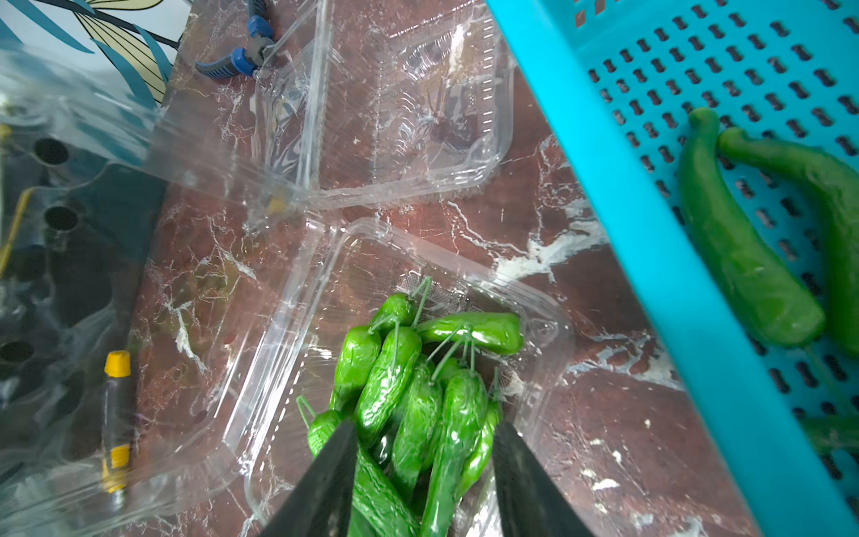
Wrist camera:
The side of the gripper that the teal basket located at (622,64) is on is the right.
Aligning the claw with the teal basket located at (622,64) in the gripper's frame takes 0.114m to the right and 0.107m up.
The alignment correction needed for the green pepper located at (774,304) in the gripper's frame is 0.134m to the right and 0.023m up.
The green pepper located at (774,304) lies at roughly 0.115m from the camera.
